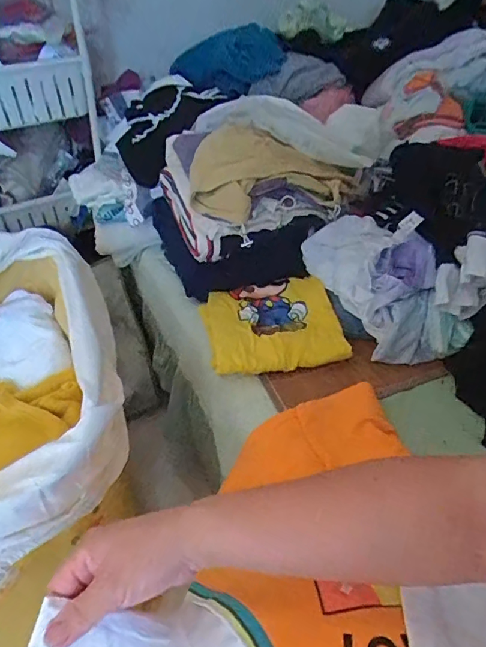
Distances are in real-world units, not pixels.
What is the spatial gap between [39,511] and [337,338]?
0.48 metres

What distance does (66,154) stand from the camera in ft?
3.97

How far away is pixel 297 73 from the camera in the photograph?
1.16m

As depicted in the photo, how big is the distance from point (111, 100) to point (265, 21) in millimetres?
617

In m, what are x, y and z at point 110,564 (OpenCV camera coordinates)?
(-0.093, 0.170, 0.328)

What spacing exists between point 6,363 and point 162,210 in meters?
0.37

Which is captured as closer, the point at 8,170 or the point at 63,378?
the point at 63,378

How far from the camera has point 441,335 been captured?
0.70m

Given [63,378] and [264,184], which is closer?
[63,378]

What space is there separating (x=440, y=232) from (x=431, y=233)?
0.054ft

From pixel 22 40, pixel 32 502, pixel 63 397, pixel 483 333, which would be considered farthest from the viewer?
pixel 22 40

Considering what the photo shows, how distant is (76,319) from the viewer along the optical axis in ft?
1.99

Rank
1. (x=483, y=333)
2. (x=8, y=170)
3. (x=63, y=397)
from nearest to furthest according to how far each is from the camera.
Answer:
(x=63, y=397) < (x=483, y=333) < (x=8, y=170)

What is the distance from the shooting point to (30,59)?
3.022 ft

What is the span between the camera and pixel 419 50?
118.6cm

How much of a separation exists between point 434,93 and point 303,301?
746mm

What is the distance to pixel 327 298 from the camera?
0.77 m

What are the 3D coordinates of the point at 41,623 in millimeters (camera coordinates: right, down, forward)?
(-139, 207, 322)

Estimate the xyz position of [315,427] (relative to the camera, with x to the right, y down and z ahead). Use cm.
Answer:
(9.4, 13.6, 60.9)

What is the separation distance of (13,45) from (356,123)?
0.68 meters

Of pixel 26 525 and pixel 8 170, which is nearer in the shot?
pixel 26 525

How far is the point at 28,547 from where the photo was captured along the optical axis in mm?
445

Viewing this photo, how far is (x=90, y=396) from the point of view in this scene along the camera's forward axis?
50.9 centimetres
